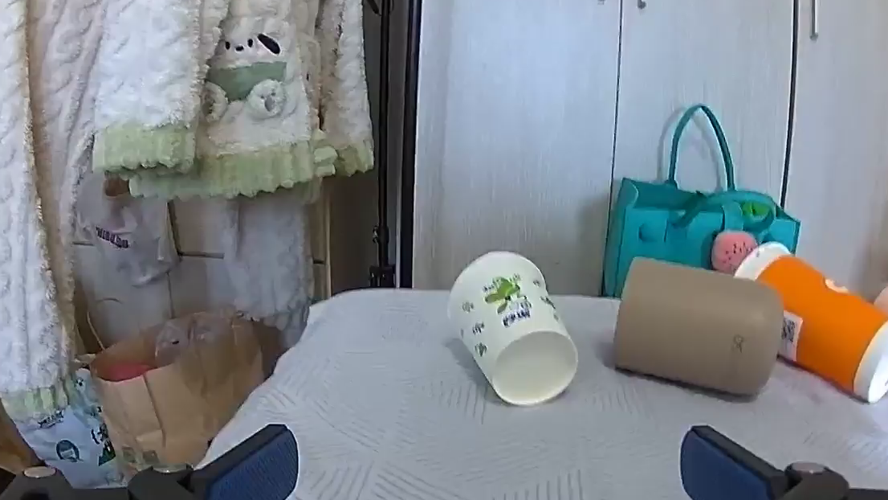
- To get the teal bag at (660, 220) over to the orange cup at (838, 336), would it have to move closer to the camera or farther from the camera?
- closer
- Compared with the tan cup at (705, 329), is the teal bag at (660, 220) closer to the camera or farther from it?
- farther
- To reach where the teal bag at (660, 220) sits, must the white paper cup at (504, 314) move closer to the camera or farther from the camera?
- farther
- Should the teal bag at (660, 220) go down or up in the frame in order to reach the white paper cup at (504, 314)?
- down
- When the orange cup at (838, 336) is moved to the white paper cup at (504, 314), does it go right or left in the photo?
- left
